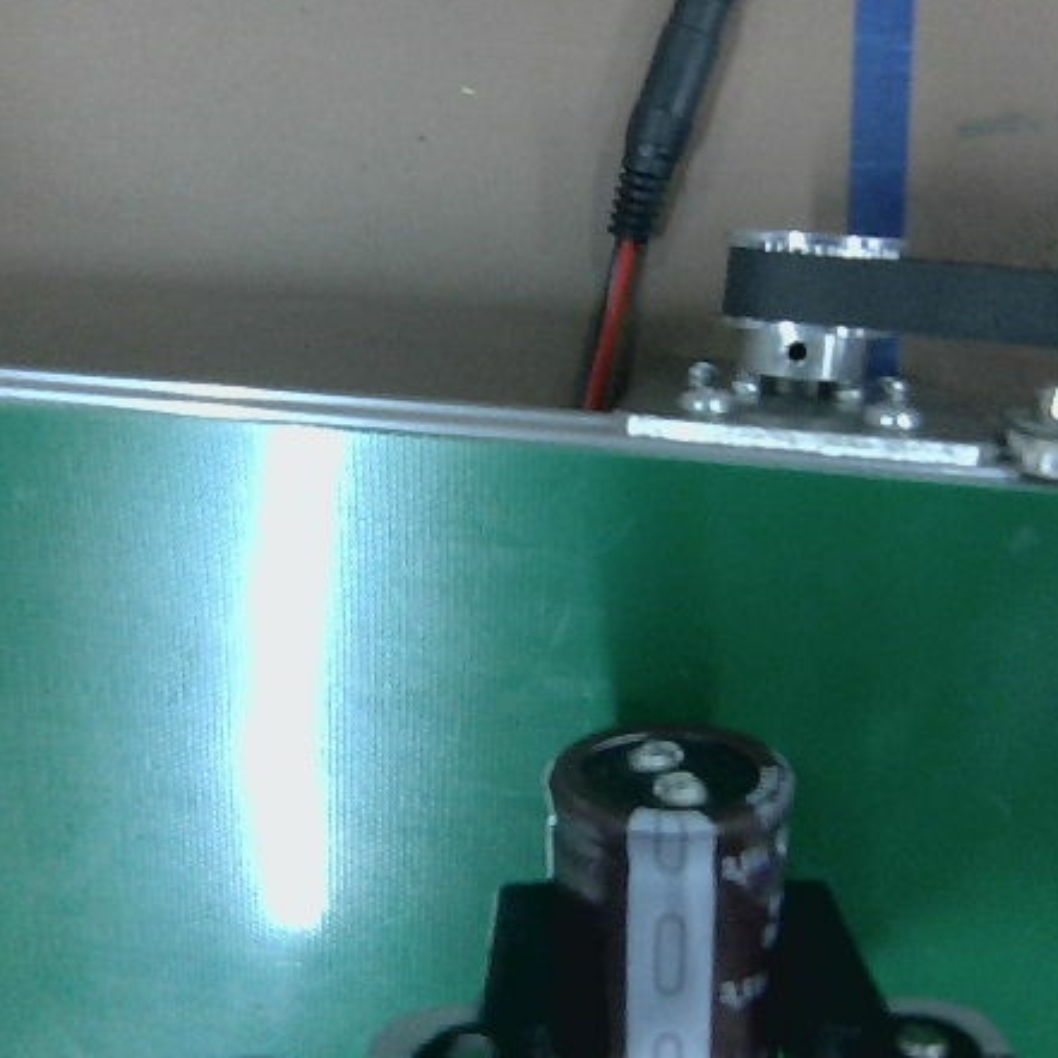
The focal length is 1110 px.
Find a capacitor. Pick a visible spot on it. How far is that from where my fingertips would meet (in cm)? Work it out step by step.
Where the fingertips would meet: at (662, 949), depth ≈ 16.0 cm
Capacitor: at (665, 814), depth ≈ 12.8 cm
Forward = object depth - fingertip depth = 12.8 - 16.0 = -3.2 cm
Right of the fingertips ≈ -0.2 cm
Down from the fingertips ≈ -2.8 cm
Total distance = √(forward² + right² + down²) = √((-3.2)² + (-0.2)² + (-2.8)²) = 4.3 cm
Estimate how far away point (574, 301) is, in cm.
20.9
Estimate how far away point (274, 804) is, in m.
0.167
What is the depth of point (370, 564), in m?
0.155
